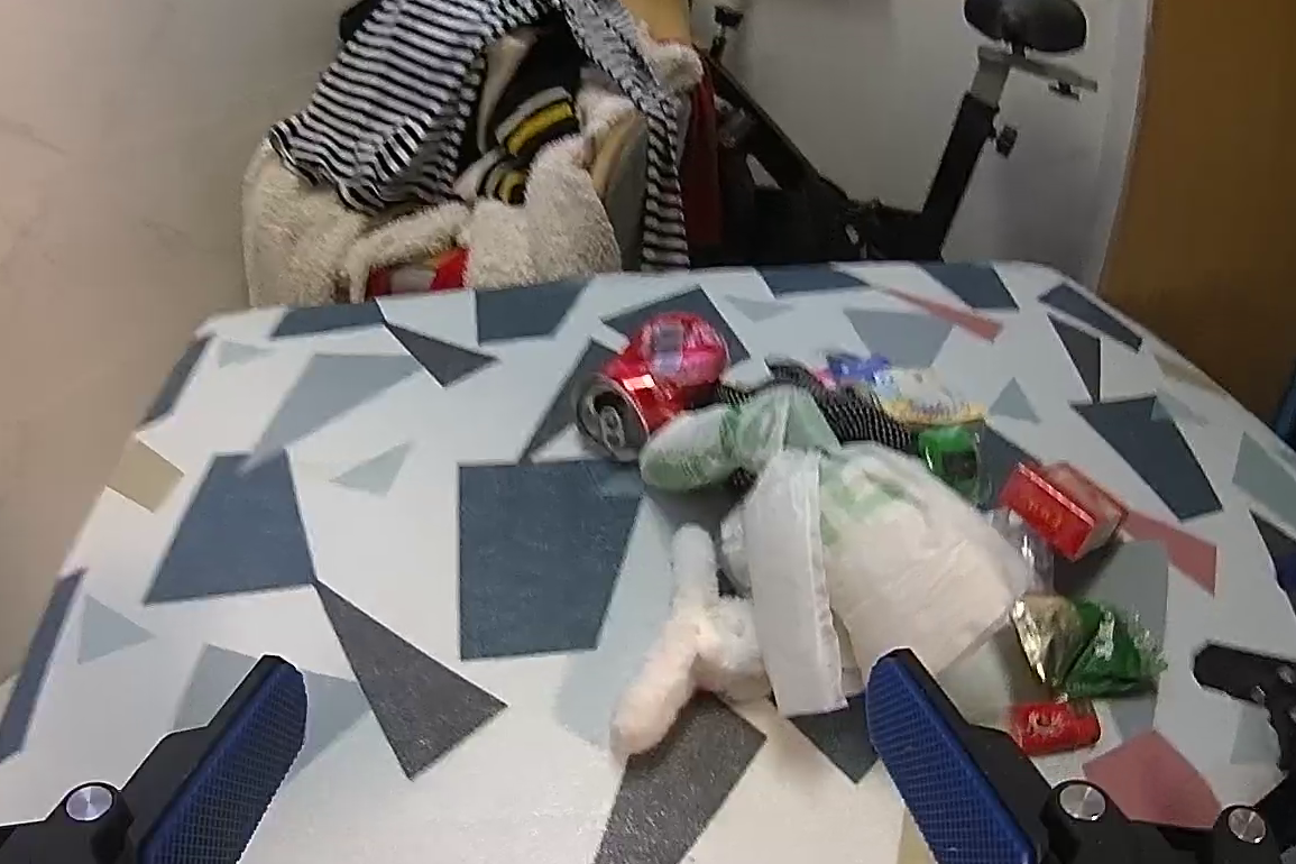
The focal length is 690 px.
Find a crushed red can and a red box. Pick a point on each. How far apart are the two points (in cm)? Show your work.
Crushed red can: at (674, 364), depth ≈ 40.9 cm
Red box: at (1055, 499), depth ≈ 29.1 cm
Offset in the image plane ≈ 20.1 cm
Depth offset = 40.9 − 29.1 = 11.8 cm
Distance = √(offset in the image plane² + depth offset²) = √(20.1² + 11.8²) = 23.3 cm
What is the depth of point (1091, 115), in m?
0.891
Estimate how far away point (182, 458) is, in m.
0.437
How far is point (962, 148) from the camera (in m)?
0.895
